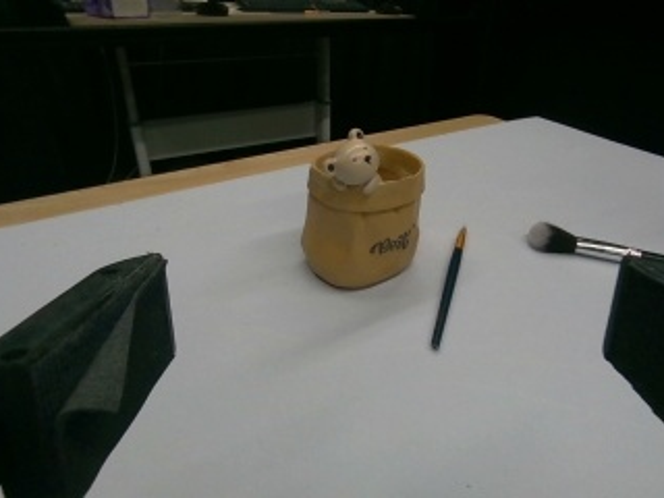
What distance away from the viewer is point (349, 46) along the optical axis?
83.40 inches

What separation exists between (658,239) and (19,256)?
0.515m

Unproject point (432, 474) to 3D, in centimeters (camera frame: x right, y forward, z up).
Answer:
(4.5, 19.9, -10.1)

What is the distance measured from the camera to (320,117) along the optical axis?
1.870m

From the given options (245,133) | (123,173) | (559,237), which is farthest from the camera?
(245,133)

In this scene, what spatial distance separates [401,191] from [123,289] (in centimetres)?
22.8

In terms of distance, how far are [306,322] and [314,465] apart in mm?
97

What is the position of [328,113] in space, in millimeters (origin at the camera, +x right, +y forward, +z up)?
(-12, 1862, 561)

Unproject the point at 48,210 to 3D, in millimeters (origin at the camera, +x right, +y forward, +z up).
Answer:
(-272, 439, 37)

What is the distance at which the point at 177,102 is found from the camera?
5.334ft

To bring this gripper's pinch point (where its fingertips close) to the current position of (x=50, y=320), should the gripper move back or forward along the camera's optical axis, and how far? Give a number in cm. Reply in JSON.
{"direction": "back", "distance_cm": 4.8}

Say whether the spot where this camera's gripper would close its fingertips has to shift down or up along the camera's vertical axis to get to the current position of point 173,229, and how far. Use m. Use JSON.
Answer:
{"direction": "up", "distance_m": 0.024}

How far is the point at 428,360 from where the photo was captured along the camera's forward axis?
25.7cm

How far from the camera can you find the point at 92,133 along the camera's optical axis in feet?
5.123

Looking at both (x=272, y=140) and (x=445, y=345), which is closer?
(x=445, y=345)

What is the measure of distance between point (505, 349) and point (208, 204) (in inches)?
11.20

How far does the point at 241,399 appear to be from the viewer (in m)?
0.233

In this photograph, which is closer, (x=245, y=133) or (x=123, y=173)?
(x=123, y=173)

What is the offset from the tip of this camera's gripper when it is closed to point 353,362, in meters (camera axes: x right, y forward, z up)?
(0.000, 0.143, -0.057)

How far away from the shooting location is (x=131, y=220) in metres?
0.391

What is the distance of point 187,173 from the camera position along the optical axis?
0.524m

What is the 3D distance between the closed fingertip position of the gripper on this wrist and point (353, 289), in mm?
201

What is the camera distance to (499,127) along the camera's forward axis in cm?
63.2

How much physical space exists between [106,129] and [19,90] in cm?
27.8

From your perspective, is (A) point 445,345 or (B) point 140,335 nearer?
(B) point 140,335

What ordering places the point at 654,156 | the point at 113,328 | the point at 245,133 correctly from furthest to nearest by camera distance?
the point at 245,133 > the point at 654,156 > the point at 113,328

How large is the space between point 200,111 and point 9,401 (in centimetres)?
176.1
